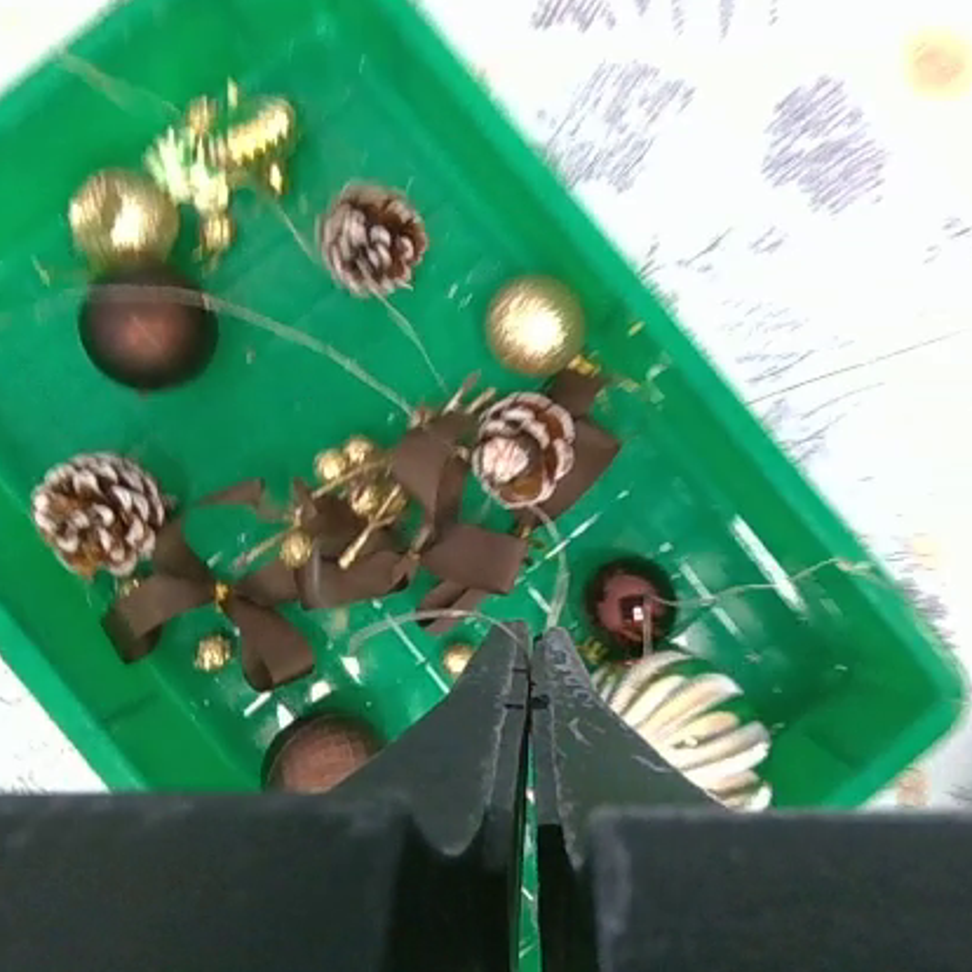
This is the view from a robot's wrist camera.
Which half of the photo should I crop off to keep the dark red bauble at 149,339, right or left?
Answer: right
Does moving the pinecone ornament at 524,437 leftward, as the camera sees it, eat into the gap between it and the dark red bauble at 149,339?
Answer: yes
